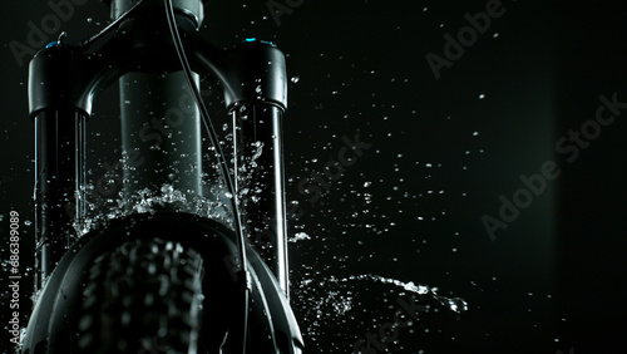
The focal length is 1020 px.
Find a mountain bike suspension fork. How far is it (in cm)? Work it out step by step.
Position in the image: (261, 150)
Opposite edges: (253, 39), (286, 293)
Size in the image = sqrt((286 - 253)^2 + (293 - 39)^2) = 256 px
Real size: about 17.3 cm
Depth = focal length * real size / size in the image = 1020 * 17.3 / 256 = 68.9 cm
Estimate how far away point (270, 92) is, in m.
0.704
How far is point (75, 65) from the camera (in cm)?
69.9
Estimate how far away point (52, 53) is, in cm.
70.3
